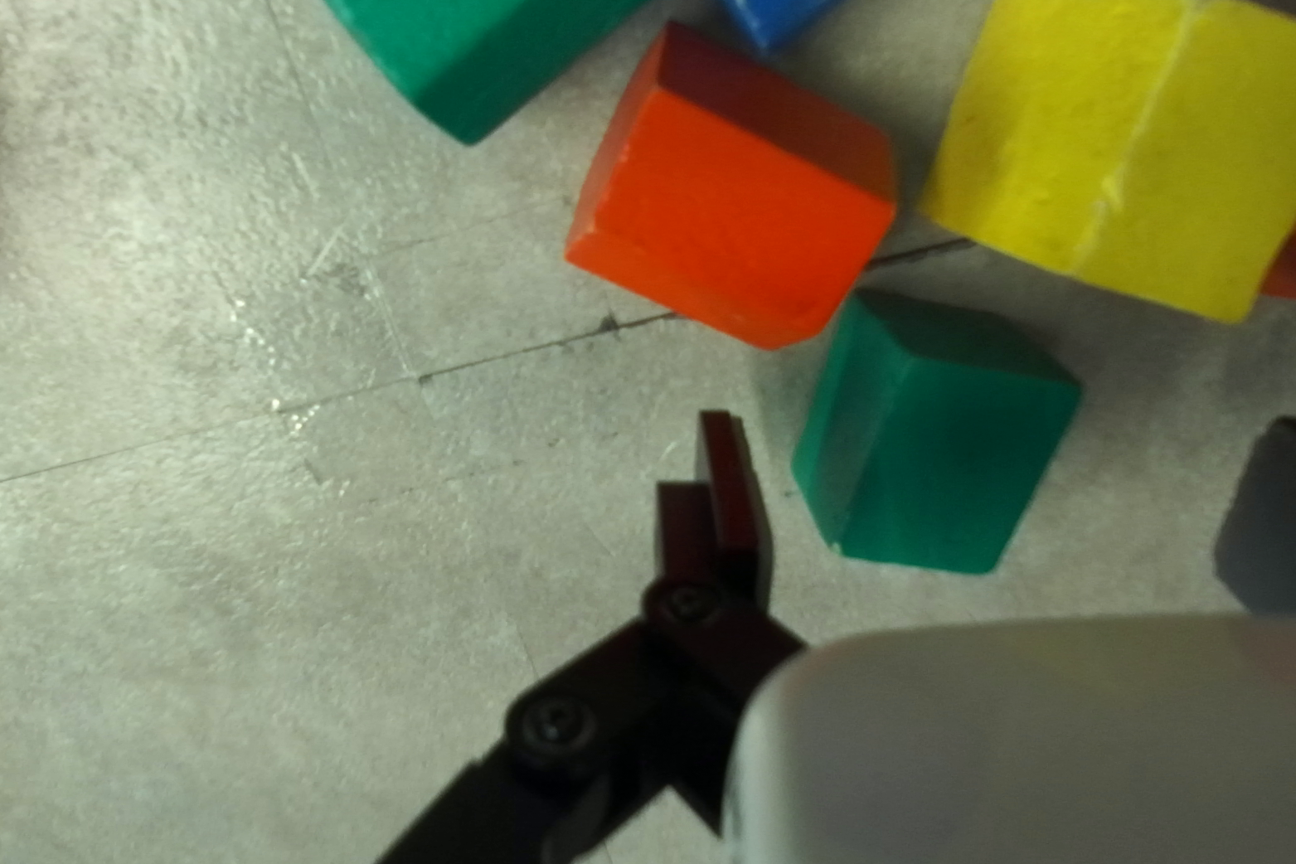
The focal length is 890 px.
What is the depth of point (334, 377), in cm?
17.7
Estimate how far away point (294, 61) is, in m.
0.150
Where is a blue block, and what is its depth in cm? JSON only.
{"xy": [771, 23], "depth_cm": 12.5}
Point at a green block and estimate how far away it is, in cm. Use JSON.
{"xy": [943, 403], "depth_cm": 14.7}
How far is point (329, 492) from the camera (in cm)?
18.9
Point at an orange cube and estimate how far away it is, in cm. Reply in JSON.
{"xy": [738, 195], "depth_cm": 12.7}
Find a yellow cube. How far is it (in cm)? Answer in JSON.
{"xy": [1152, 108], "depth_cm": 12.2}
